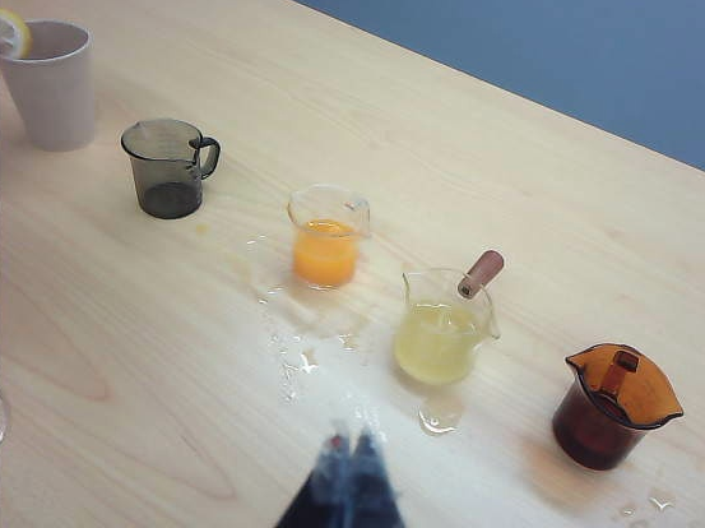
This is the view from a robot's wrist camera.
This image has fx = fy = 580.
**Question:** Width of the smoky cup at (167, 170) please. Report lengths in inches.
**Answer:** ~2.8 in

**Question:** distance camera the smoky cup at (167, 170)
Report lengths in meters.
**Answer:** ~0.448 m

